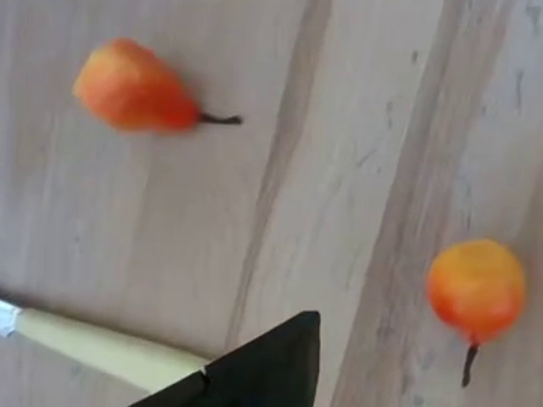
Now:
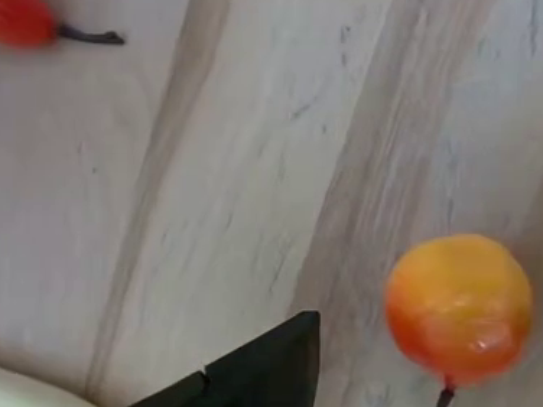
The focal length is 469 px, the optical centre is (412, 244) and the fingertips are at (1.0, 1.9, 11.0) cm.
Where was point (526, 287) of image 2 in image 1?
[522, 274]
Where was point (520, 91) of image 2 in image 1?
[512, 138]
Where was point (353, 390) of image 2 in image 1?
[408, 352]
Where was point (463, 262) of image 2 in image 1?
[479, 258]
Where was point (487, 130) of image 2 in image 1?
[491, 166]
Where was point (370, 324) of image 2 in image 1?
[417, 304]
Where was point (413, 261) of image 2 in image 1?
[445, 259]
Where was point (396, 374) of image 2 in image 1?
[438, 338]
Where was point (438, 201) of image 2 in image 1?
[460, 216]
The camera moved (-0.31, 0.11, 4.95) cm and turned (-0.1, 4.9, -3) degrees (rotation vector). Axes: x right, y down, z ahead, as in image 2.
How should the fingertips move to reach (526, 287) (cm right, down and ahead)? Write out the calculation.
Match in image 1: (522, 274)
Lens distortion: small
Corrected for the turn = (522, 274) rotated by (0.1, -4.9, 3) degrees = (479, 277)
Disparity in x = 479 − 526 = -47 px
Pixels from centre = 479 − 412 = 67 px
Depth = (focal length × move right − pixels from centre × move ahead) ÷ disparity = (469 × (-0.31) − 67 × 4.95) ÷ (-47) = (-145.39 − 331.65) ÷ (-47) = -477.04 ÷ (-47) = 10.1 cm
Right of the camera = (x − centre x) × depth ÷ focal length = (526 − 412) × 10.1 ÷ 469 = 2.5 cm
Down from the camera = (y − centre y) × depth ÷ focal length = (287 − 244) × 10.1 ÷ 469 = 0.9 cm
From the fingertips = (right, down, depth) − fingertips = (2.5, 0.9, 10.1) − (1.0, 1.9, 11.0) = (1.5, -1.0, -0.9) cm
Is that point where the fingertips would close? maybe
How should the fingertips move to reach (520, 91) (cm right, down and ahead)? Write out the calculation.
Match in image 1: (512, 138)
Lens distortion: small
Corrected for the turn = (512, 138) rotated by (0.1, -4.9, 3) degrees = (476, 143)
Disparity in y = 143 − 91 = 52 px
Pixels from centre = 143 − 244 = -101 px
Depth = (focal length × move down − pixels from centre × move ahead) ÷ disparity = (469 × 0.11 − (-101) × 4.95) ÷ 52 = (51.59 − (-499.95)) ÷ 52 = 551.54 ÷ 52 = 10.6 cm
Right of the camera = (x − centre x) × depth ÷ focal length = (520 − 412) × 10.6 ÷ 469 = 2.4 cm
Down from the camera = (y − centre y) × depth ÷ focal length = (91 − 244) × 10.6 ÷ 469 = -3.5 cm
From the fingertips = (right, down, depth) − fingertips = (2.4, -3.5, 10.6) − (1.0, 1.9, 11.0) = (1.4, -5.4, -0.4) cm
Is that point where the fingertips would close? no
